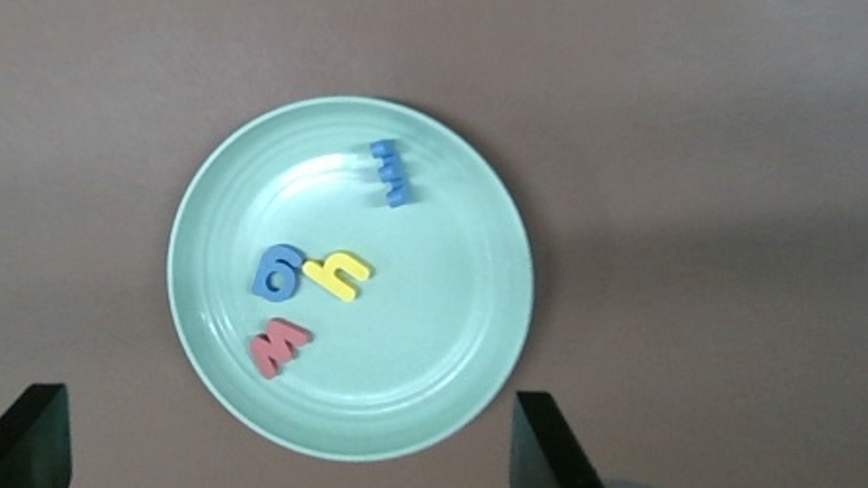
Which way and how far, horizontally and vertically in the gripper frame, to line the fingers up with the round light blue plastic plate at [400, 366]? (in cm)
Move 4.4 cm to the right and 8.6 cm down.
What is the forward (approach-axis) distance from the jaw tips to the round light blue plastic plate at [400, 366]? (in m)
Approximately 0.252 m.
